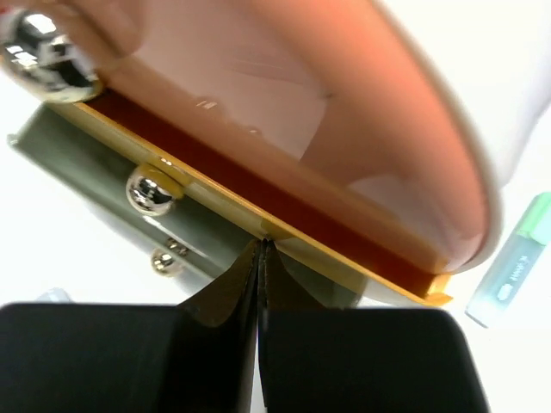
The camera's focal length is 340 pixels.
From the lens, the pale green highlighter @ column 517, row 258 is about 25.4 centimeters away.
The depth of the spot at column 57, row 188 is 28.8 centimeters.
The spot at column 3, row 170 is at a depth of 29.3 centimeters.
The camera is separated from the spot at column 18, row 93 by 30.6 centimeters.
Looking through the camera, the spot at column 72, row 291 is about 27.1 centimeters away.
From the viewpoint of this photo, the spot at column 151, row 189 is 14.7 centimeters away.
